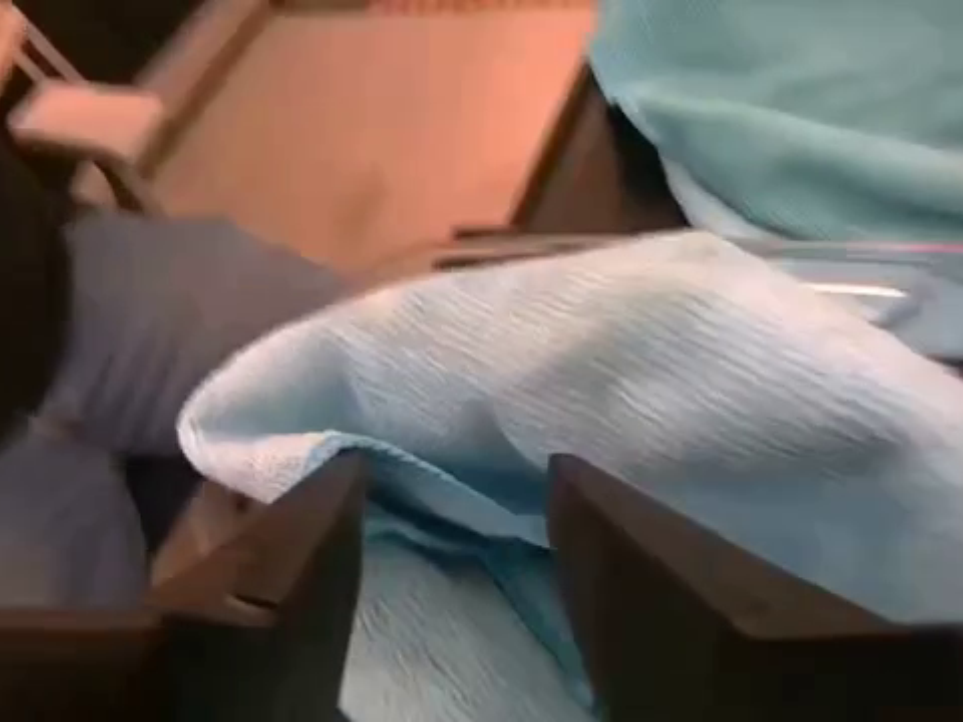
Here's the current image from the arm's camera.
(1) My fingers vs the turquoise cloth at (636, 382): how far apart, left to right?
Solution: Right 3.3 cm.
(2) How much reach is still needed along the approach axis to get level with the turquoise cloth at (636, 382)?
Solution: Approximately 1.6 cm.
